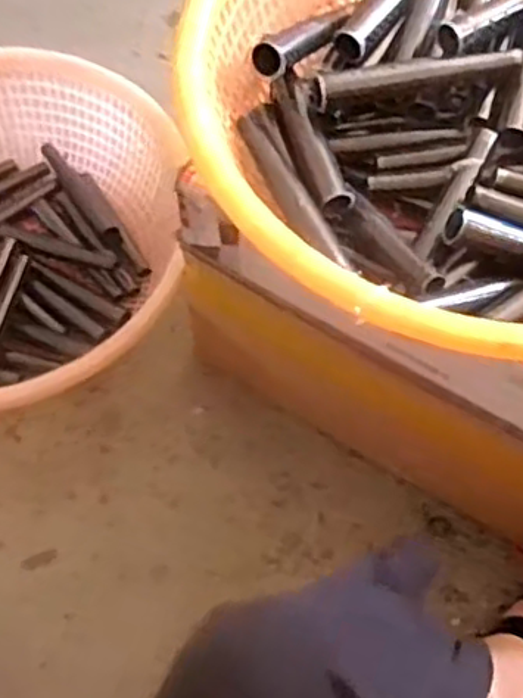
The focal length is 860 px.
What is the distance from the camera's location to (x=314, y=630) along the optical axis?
1.164 feet

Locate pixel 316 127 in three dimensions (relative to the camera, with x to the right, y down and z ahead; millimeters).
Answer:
(38, -153, 593)

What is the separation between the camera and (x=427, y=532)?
82.4cm

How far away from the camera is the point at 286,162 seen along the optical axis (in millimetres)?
592

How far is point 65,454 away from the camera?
0.87m

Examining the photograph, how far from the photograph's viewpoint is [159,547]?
0.85 metres

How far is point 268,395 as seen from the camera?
83.6cm

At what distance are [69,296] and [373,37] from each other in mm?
458

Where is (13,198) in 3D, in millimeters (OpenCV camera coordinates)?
(-273, -168, 968)

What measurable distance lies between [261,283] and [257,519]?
0.28 metres

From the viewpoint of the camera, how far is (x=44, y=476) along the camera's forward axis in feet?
2.79

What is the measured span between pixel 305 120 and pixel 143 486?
0.42 metres

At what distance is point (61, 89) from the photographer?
0.96 meters

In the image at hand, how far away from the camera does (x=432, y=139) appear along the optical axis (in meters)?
0.62

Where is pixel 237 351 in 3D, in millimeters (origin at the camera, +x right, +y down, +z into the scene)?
(-22, 2, 834)
